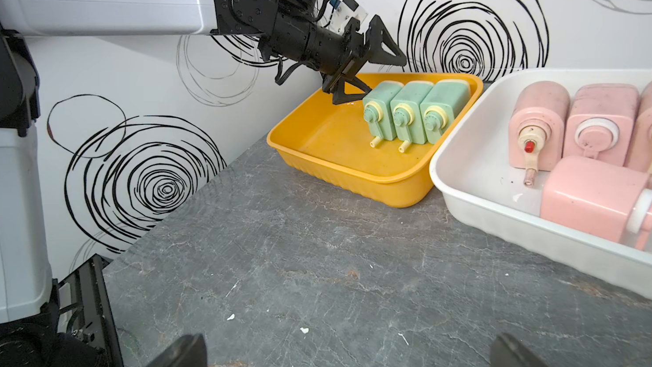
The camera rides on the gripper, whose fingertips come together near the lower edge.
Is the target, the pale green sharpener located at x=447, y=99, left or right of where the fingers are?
right
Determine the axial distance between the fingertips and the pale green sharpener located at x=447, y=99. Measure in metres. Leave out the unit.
0.368
